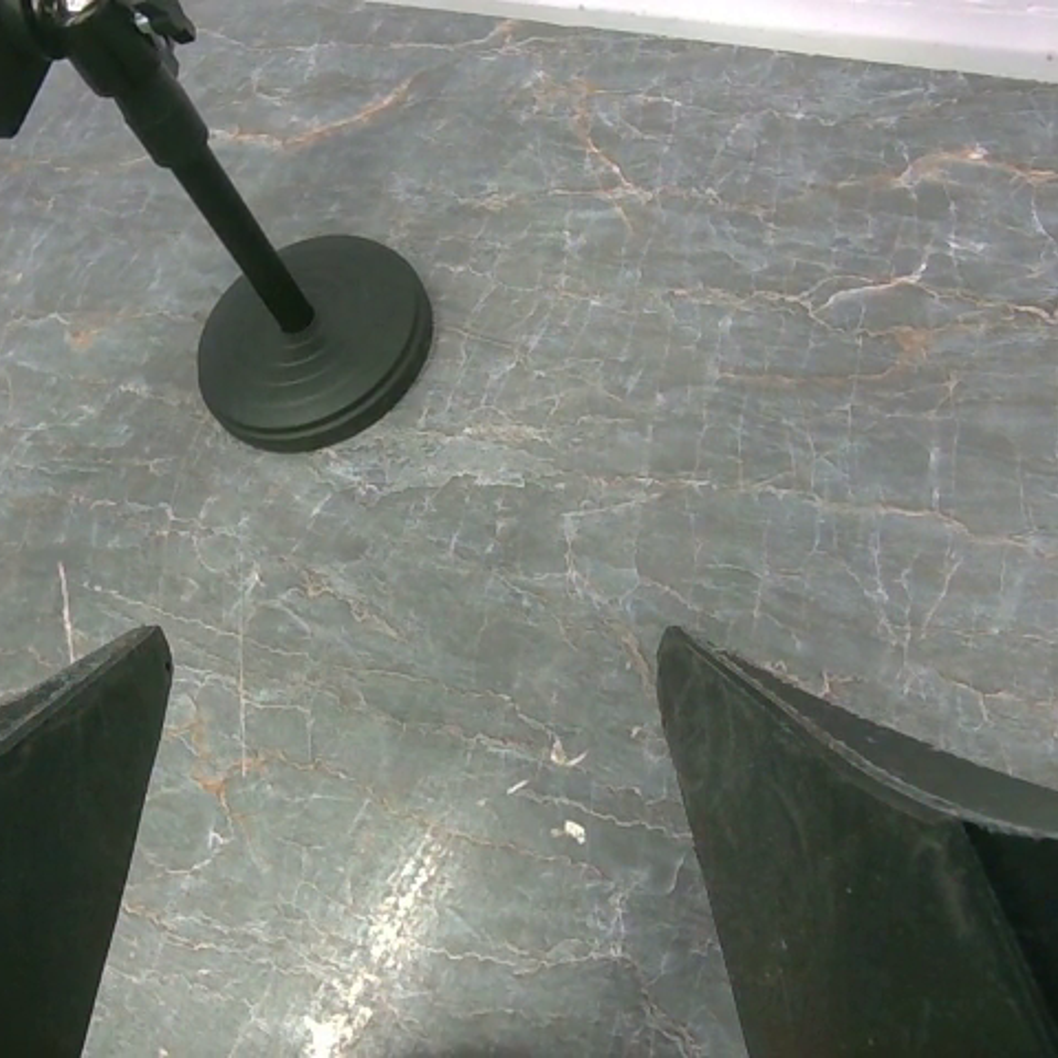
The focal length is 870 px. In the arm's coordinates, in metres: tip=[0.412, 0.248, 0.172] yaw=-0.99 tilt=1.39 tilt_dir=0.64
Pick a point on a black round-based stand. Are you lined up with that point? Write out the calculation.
Black round-based stand: at (303, 391)
Spot straight below the gripper: (552, 819)
Error right in the picture ≈ -0.090 m
Error up in the picture ≈ 0.179 m
Picture right, in the arm's axes = (cos(yaw), sin(yaw)) = (cos(-0.99), sin(-0.99)) = (0.549, -0.836)
Picture up, in the arm's axes = (-sin(yaw), cos(yaw)) = (0.836, 0.549)
Move = error right × picture right + error up × picture up = -0.090 × (0.549, -0.836) + 0.179 × (0.836, 0.549) = (0.100, 0.174) m
Target = tip + move = (0.412, 0.248) + (0.100, 0.174) = (0.512, 0.422) m
Length of the move = √(0.100² + 0.174²) = 0.201 m
Lined up (within 0.02 m)? 0.201 ≥ 0.02, so no
